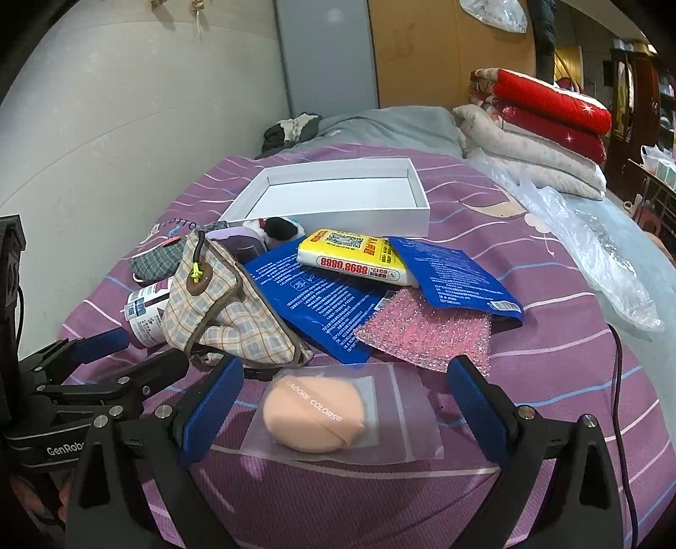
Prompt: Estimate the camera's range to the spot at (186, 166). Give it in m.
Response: 0.544 metres from the camera.

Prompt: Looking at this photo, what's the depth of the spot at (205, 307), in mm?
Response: About 139 millimetres.

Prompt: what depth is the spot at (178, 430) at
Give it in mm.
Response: Looks like 56 millimetres.

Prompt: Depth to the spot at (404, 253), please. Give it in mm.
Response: Its depth is about 197 millimetres.

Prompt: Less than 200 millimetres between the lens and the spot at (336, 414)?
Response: yes

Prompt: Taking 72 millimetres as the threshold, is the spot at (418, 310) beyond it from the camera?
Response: yes

